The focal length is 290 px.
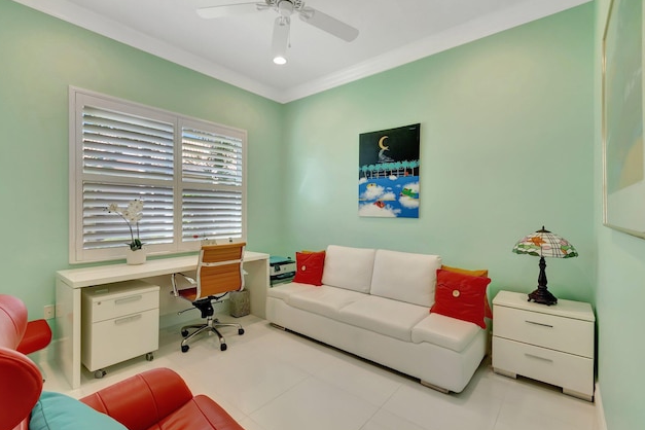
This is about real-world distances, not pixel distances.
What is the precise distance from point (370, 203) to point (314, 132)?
1.39 meters

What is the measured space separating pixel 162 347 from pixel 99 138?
2094mm

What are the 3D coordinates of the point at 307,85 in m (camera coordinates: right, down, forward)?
(-0.22, -1.83, 4.17)

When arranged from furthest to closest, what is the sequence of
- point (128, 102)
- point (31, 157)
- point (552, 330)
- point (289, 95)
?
1. point (289, 95)
2. point (128, 102)
3. point (31, 157)
4. point (552, 330)

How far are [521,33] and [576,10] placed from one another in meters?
0.37

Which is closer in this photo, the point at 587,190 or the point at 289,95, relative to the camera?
the point at 587,190

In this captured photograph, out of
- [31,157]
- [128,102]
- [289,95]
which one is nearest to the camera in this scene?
[31,157]

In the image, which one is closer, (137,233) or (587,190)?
(587,190)

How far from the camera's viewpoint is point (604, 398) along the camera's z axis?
1.62 meters

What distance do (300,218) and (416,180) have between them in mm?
1800

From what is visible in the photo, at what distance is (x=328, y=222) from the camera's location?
398cm

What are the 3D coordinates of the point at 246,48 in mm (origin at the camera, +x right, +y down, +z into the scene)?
(-842, -1841, 3266)

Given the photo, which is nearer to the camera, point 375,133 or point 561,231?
point 561,231

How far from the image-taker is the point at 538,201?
2.49 metres

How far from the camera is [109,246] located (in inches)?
113

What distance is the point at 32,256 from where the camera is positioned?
247 cm

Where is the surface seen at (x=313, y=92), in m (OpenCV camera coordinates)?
(-0.13, -1.73, 4.13)

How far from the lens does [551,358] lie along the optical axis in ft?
6.79

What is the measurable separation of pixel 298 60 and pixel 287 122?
110 centimetres

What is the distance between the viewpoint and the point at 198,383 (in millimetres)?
2270

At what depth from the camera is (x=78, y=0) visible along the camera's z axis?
2561mm

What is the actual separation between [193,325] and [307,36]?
3253 mm

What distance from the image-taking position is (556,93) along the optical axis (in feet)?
7.92
